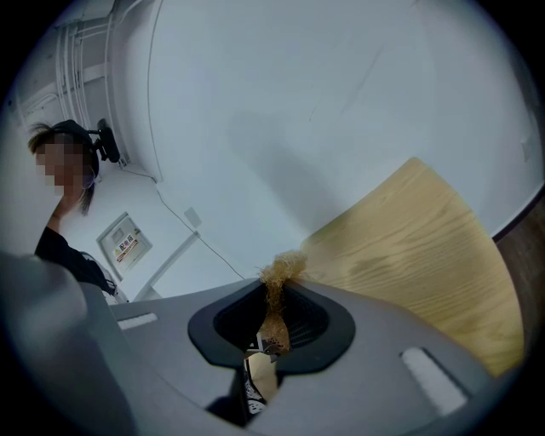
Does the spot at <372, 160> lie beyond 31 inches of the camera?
nope
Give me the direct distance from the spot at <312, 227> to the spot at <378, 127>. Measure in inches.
19.2 inches
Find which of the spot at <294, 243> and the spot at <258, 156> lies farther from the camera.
The spot at <294, 243>, it's more distant.
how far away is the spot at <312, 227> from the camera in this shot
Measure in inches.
Roughly 24.4 inches from the viewpoint.
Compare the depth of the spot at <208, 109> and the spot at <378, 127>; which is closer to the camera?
It looks like the spot at <378, 127> is nearer.
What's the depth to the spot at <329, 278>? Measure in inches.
Depth: 12.8 inches.
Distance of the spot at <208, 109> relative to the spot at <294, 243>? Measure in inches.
Just about 33.1 inches.
